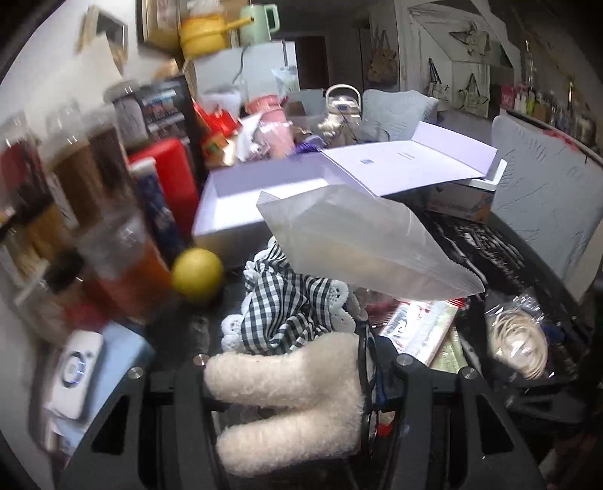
- distance between the surface at (267, 167) and the surface at (230, 159): 83 millimeters
- est. distance the surface at (488, 198) to the surface at (420, 354): 298 millimeters
- the surface at (325, 417) depth: 63 millimeters
- range offset the surface at (267, 167) behind the surface at (336, 344): 341 millimeters
